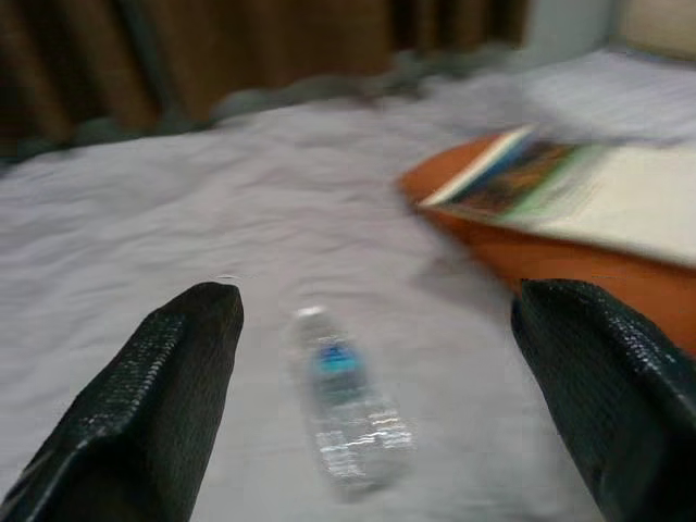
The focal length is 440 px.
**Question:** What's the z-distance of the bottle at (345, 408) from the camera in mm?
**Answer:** 414 mm.

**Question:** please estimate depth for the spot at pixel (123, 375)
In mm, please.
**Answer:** 64 mm.

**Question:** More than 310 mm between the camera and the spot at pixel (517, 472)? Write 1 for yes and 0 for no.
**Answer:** 1

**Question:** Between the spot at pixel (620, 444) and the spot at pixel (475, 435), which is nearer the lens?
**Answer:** The spot at pixel (620, 444).

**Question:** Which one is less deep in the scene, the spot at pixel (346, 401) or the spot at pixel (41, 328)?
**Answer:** The spot at pixel (346, 401).

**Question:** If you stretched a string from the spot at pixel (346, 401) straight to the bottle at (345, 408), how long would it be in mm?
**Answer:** 7 mm.

